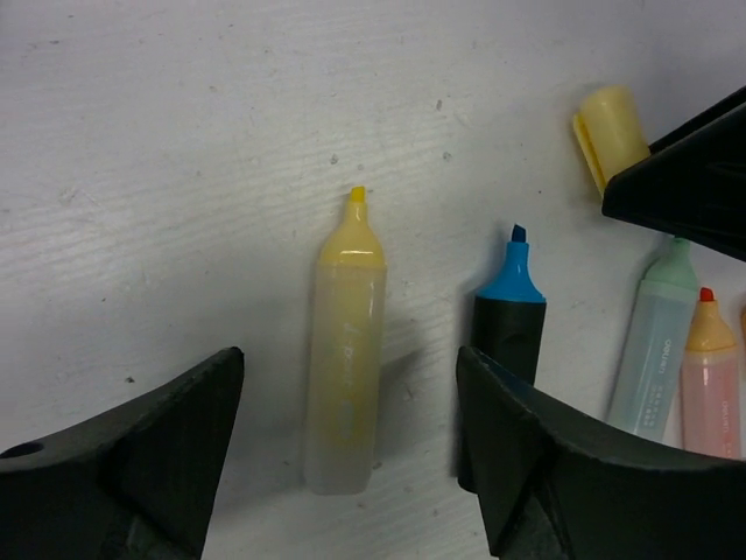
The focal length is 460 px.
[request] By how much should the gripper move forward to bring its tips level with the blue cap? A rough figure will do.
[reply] Approx. 1 inch.
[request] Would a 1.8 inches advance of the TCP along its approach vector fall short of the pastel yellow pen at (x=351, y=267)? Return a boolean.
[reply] False
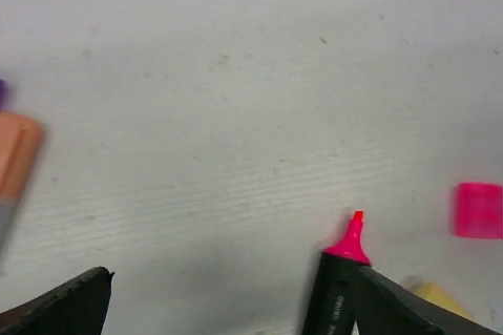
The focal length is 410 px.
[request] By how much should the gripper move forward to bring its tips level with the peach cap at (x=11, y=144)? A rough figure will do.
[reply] Approx. 3 inches.
